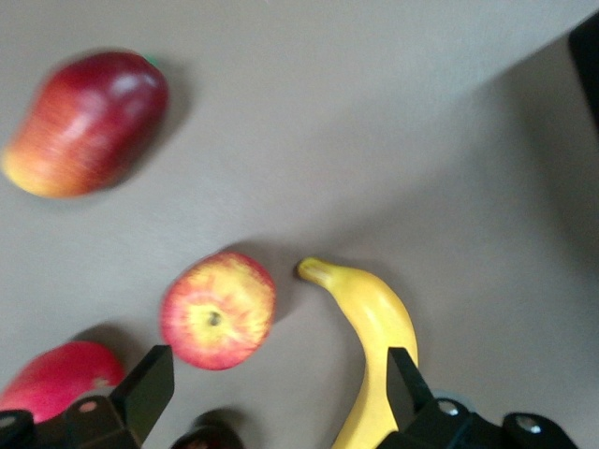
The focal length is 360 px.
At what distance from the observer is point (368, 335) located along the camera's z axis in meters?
0.248

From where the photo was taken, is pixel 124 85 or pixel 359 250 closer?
pixel 124 85

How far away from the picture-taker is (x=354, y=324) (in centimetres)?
25.3

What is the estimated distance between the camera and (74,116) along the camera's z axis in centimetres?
21.5

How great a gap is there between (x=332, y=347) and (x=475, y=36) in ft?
0.821

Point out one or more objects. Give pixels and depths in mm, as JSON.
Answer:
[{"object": "red-and-yellow mango-like fruit", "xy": [87, 121], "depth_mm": 216}, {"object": "small red-and-yellow apple", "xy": [217, 311], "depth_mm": 217}, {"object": "yellow banana", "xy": [377, 329], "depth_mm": 245}, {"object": "plain red round fruit", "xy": [47, 383], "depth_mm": 228}]

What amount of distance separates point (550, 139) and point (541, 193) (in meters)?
0.038

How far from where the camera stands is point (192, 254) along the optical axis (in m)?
0.277

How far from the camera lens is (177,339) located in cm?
21.9

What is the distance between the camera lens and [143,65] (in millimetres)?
221

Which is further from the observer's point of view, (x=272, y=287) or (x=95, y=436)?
(x=272, y=287)

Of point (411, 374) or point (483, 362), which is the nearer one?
point (411, 374)

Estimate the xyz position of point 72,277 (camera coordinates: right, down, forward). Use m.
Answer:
(-0.180, 0.038, 0.282)

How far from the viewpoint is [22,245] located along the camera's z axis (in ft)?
0.919

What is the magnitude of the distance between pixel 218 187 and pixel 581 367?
31.3 centimetres

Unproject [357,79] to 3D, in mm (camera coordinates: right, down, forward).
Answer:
(39, -107, 258)

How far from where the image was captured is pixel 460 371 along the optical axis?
28.4 cm

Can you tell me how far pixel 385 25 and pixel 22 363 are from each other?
0.383 m
